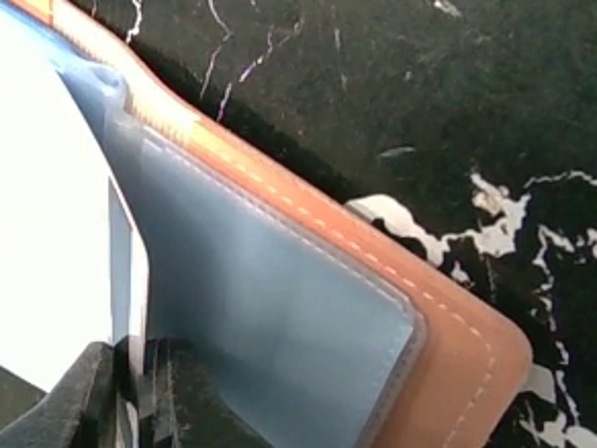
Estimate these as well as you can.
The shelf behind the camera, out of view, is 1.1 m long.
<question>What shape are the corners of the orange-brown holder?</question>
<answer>The visible corner of the holder is rounded.</answer>
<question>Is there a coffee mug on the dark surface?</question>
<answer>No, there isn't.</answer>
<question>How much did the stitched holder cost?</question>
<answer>I can't tell the price of the holder from a photo.</answer>
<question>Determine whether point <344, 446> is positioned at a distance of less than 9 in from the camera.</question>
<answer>yep</answer>
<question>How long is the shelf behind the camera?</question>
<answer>The shelf behind the camera is 1.1 m long.</answer>
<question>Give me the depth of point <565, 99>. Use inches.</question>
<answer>about 3.6 in</answer>
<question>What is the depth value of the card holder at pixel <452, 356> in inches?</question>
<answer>about 4.3 in</answer>
